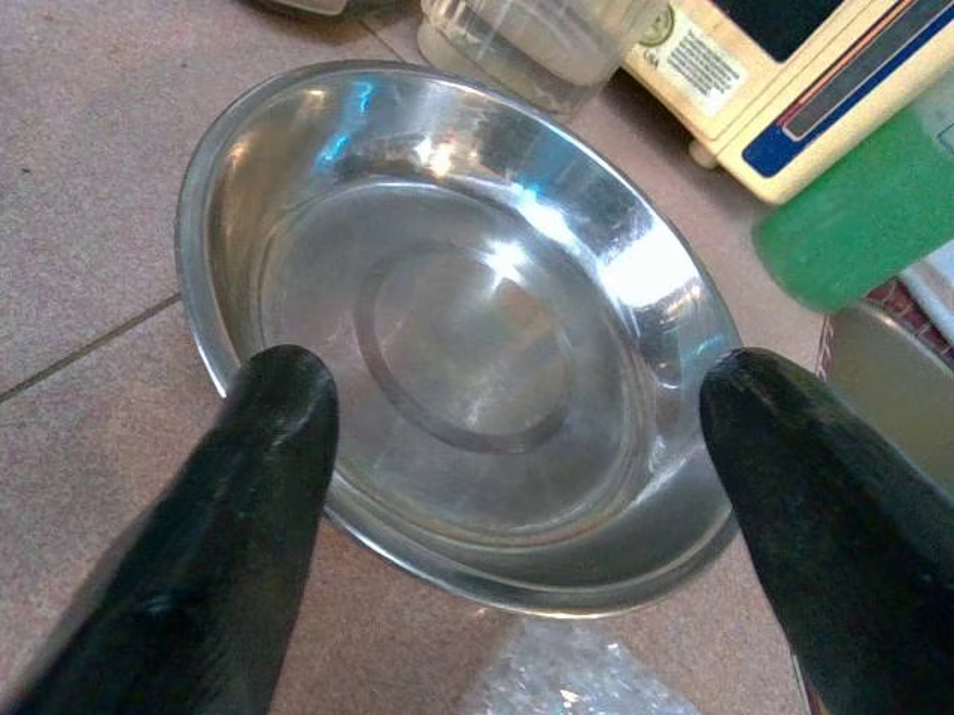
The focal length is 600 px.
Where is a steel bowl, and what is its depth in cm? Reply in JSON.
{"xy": [517, 328], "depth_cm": 19.7}
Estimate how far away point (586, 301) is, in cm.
21.1
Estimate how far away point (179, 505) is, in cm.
6.3
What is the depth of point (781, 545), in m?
0.078
